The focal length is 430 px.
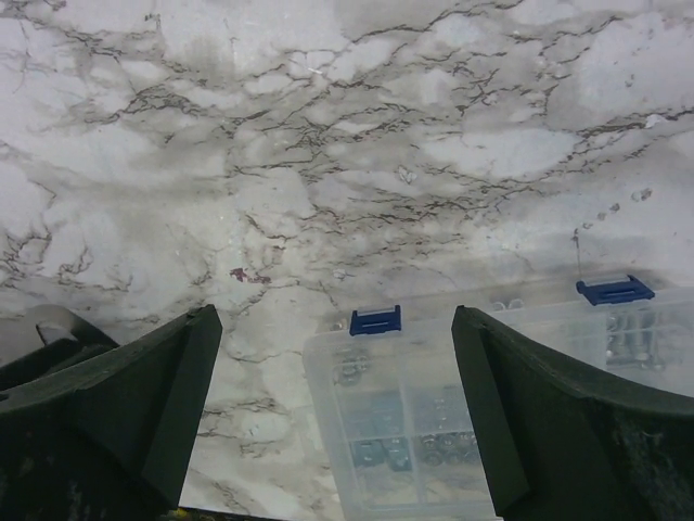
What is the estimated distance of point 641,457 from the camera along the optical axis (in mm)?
53

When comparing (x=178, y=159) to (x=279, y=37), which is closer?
(x=279, y=37)

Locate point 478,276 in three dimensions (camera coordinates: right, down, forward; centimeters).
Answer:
(7.4, 0.7, 24.5)

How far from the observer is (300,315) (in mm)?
265

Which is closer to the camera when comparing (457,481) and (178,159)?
(178,159)

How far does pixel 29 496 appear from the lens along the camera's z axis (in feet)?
0.212

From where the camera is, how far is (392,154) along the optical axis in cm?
22.5

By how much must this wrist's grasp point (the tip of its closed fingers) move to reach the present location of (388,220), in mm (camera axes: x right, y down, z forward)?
(27, -43, 89)

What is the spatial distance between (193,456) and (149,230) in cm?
17.7

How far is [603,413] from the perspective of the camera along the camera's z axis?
61 millimetres

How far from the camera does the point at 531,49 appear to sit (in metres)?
0.201

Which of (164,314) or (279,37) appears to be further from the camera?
(164,314)

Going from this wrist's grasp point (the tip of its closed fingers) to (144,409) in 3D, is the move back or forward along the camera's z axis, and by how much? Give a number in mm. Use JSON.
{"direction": "back", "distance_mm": 52}

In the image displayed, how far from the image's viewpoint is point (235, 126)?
0.746 ft

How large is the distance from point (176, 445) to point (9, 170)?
0.757 ft

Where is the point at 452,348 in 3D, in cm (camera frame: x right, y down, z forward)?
(6.2, 5.2, 25.9)

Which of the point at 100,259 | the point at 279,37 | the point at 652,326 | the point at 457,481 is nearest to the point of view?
the point at 279,37

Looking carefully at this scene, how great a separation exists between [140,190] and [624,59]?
10.30 inches

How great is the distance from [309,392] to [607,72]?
24.8cm

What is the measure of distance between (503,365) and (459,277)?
14.9cm

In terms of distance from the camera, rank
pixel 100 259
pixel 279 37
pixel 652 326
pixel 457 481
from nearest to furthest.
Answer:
pixel 279 37
pixel 652 326
pixel 100 259
pixel 457 481

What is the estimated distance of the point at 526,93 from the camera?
0.209 meters

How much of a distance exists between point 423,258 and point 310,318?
3.11 inches

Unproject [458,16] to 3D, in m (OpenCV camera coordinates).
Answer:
(0.051, -0.117, 0.199)

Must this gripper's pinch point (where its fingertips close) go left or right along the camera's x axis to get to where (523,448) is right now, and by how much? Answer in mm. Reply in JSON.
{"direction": "right", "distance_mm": 43}

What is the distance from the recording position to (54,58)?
22.3cm

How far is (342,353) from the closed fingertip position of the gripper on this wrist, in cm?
12.6
